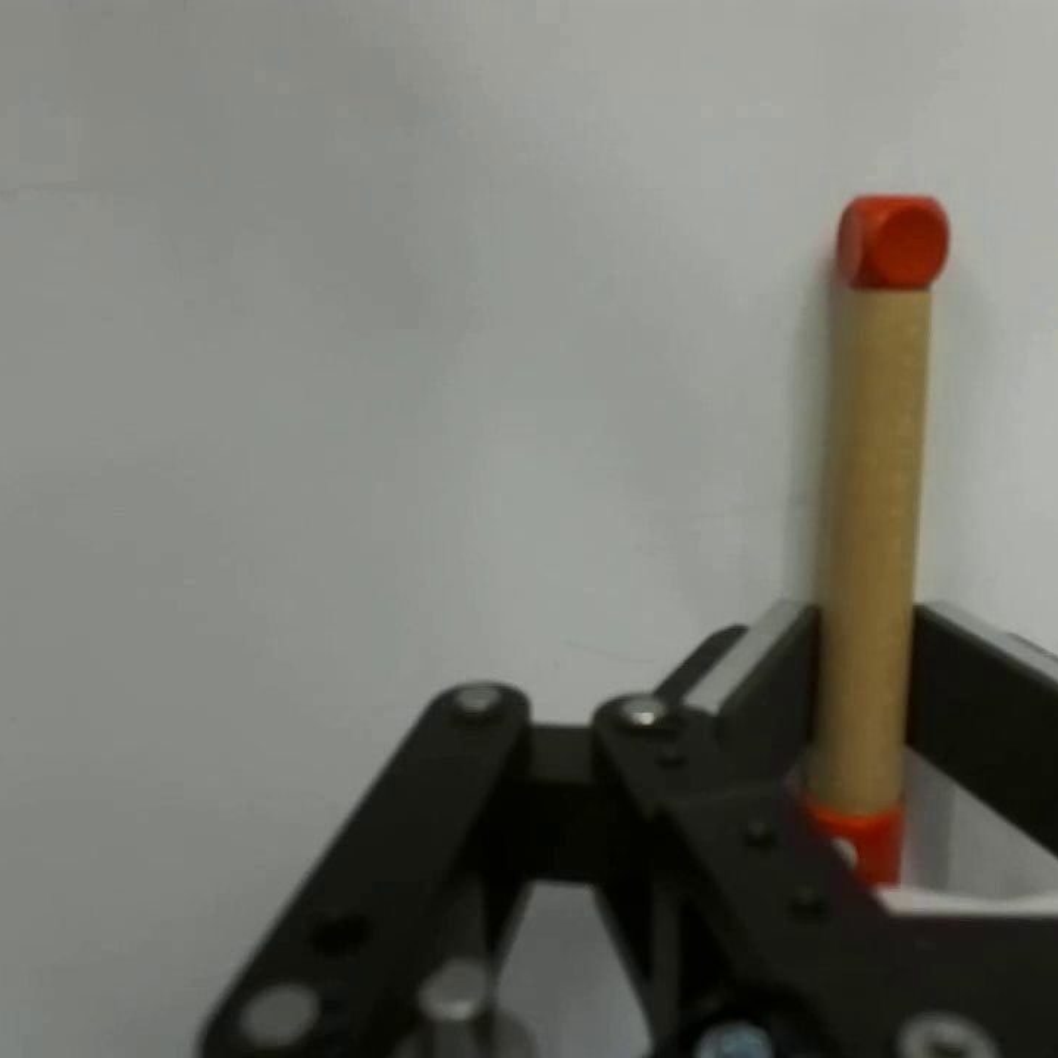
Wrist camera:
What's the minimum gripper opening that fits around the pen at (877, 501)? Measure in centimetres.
1.3 cm
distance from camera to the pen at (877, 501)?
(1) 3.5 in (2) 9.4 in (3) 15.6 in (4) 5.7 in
(4) 5.7 in
